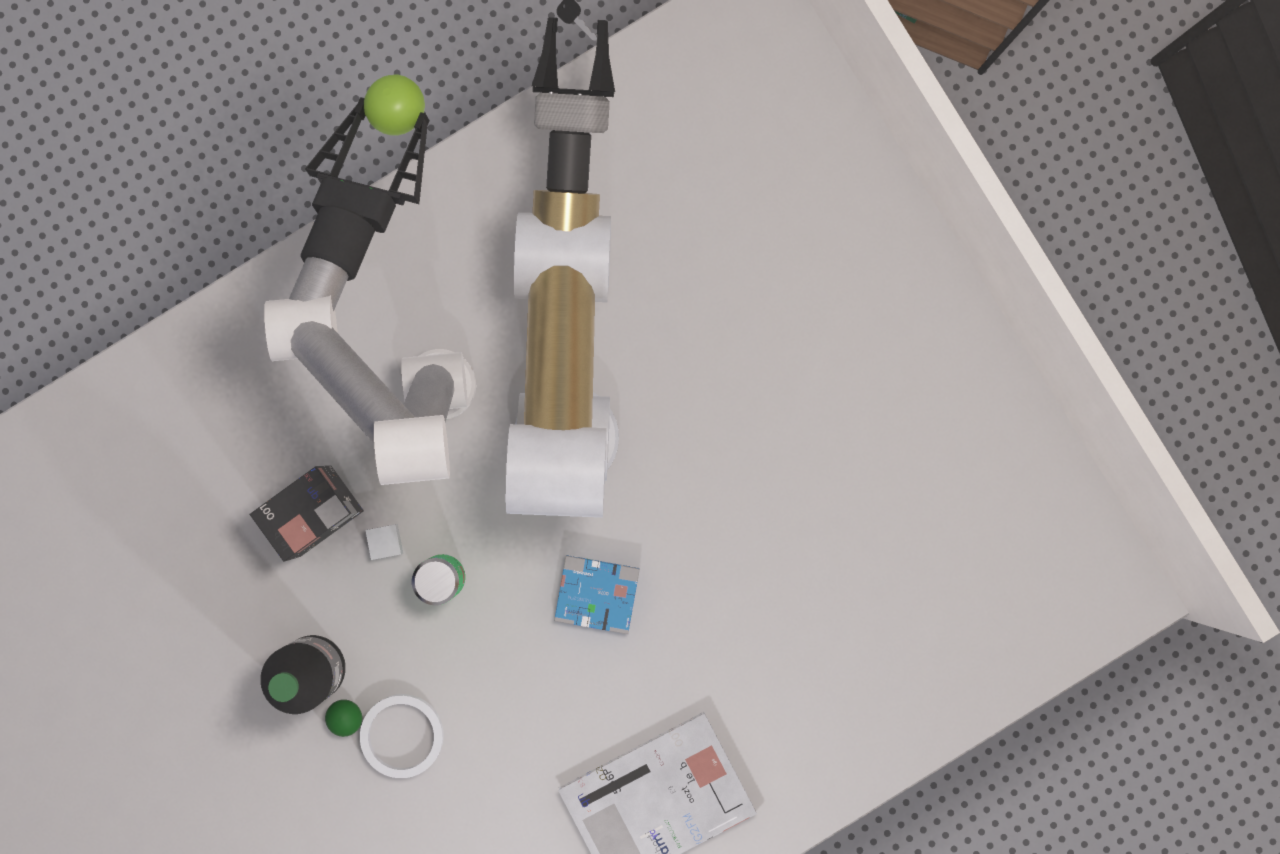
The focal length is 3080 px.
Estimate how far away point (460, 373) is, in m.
3.42
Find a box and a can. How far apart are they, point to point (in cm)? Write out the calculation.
Box: pixel (597, 594), depth ≈ 353.3 cm
Can: pixel (438, 579), depth ≈ 342.7 cm
Difference across the image ≈ 17.7 cm
Depth difference = 353.3 - 342.7 = 10.6 cm
Straight-line distance = √(difference across the image² + depth difference²) = √(17.7² + 10.6²) = 20.6 cm
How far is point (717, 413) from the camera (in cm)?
356.3
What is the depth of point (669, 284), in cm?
356.4
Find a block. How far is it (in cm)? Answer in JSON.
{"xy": [384, 541], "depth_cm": 352.7}
